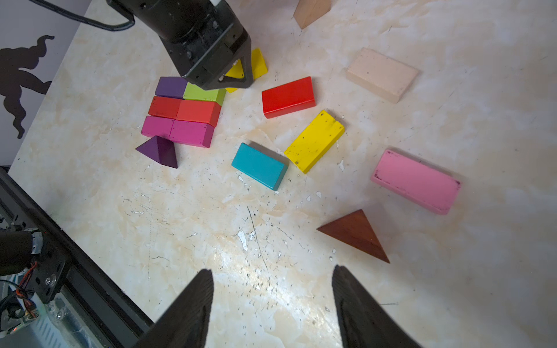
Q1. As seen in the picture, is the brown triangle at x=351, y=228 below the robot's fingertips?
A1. No.

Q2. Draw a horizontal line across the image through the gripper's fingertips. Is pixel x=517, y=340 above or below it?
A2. In the image, pixel x=517, y=340 is below the gripper's fingertips.

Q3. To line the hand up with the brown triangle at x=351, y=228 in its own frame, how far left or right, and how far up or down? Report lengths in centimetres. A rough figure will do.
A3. Shift 7 cm right and 3 cm down.

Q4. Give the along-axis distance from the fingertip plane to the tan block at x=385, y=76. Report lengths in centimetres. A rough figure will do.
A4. 15 cm more.

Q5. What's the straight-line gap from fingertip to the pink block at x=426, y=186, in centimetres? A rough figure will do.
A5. Around 15 cm, I'd say.

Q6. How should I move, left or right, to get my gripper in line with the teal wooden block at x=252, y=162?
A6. Left!

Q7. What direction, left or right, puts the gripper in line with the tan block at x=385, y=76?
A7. Right.

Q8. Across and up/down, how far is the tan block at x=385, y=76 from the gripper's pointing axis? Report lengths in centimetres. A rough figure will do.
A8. Move 11 cm right and 8 cm up.

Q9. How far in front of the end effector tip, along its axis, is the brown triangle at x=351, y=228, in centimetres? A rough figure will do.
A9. Approx. 6 cm.

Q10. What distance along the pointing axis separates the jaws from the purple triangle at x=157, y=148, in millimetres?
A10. 179 mm forward.

